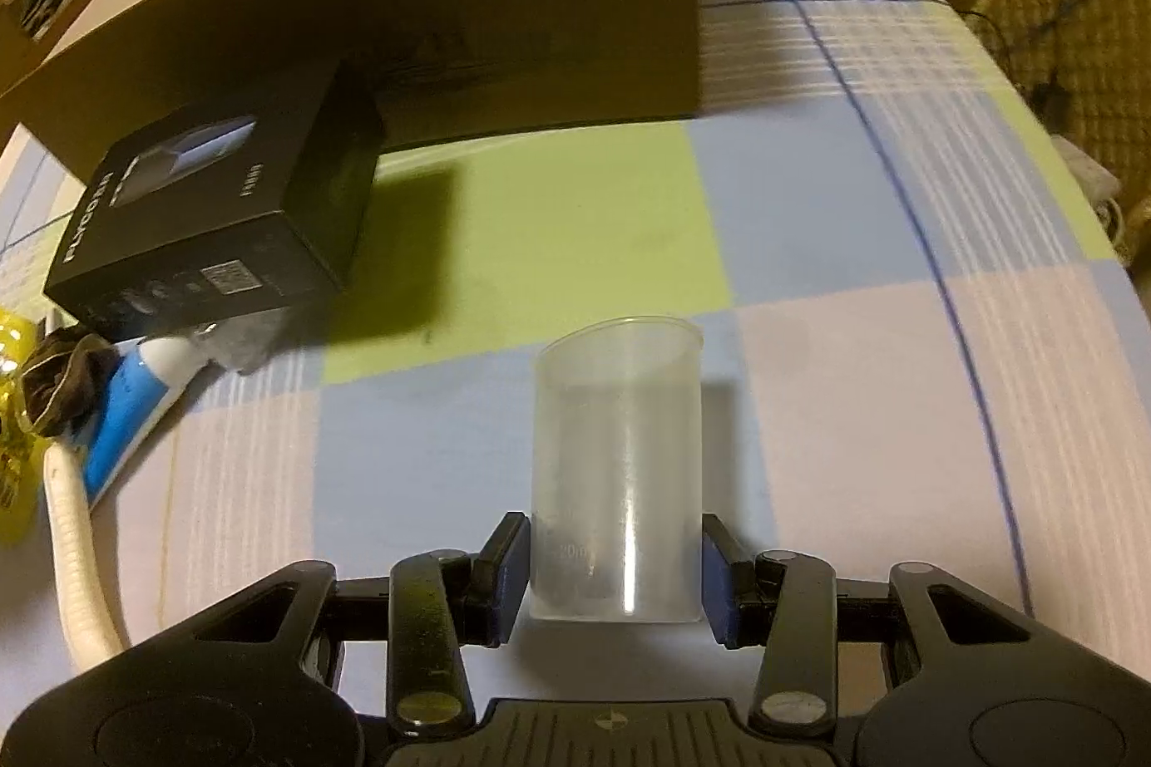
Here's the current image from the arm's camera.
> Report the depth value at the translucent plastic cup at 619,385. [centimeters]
13.9 cm
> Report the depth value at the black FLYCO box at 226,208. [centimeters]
15.5 cm
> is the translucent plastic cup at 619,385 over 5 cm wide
No
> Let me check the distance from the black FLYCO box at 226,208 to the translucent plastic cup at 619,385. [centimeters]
12.9 cm
